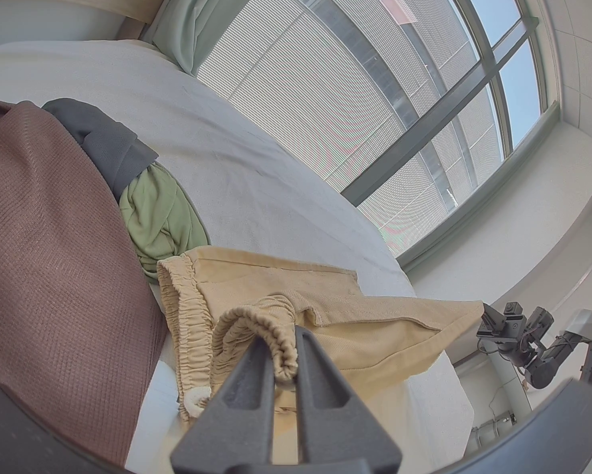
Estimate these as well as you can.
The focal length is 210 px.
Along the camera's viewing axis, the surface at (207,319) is 6 inches out.
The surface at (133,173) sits 7 inches from the camera.
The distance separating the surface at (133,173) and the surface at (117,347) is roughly 6 inches.
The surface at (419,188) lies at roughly 61 inches from the camera.
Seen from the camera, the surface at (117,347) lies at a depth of 4 inches.
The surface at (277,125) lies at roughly 44 inches from the camera.
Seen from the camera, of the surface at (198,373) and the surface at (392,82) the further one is the surface at (392,82).
